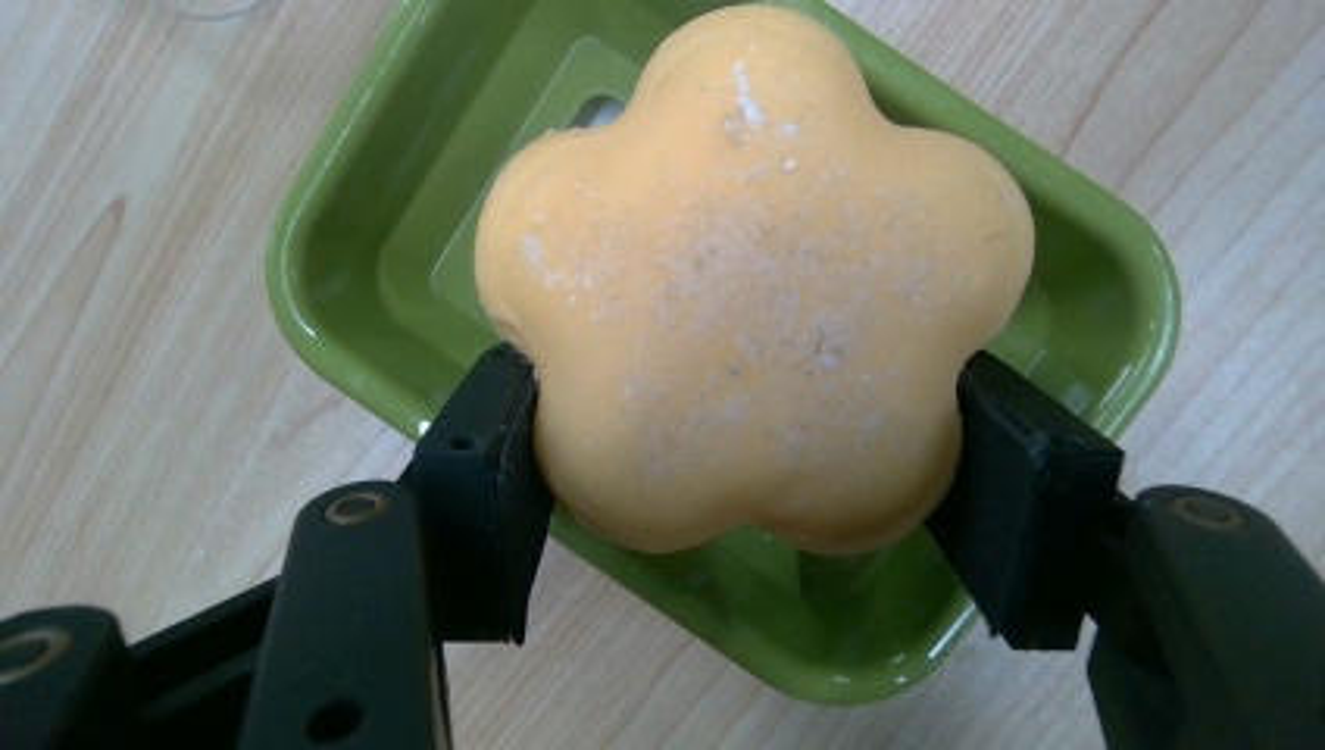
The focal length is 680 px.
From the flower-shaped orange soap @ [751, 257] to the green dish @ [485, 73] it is 81 mm.
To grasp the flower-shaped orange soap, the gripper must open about 55 mm.
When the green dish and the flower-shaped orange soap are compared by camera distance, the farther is the green dish.
